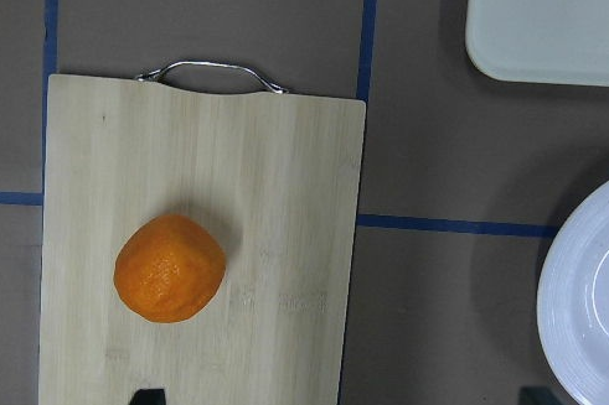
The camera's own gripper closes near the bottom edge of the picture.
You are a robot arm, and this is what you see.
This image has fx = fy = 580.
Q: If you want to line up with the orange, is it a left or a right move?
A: Left
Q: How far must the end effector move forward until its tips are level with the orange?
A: 0.228 metres
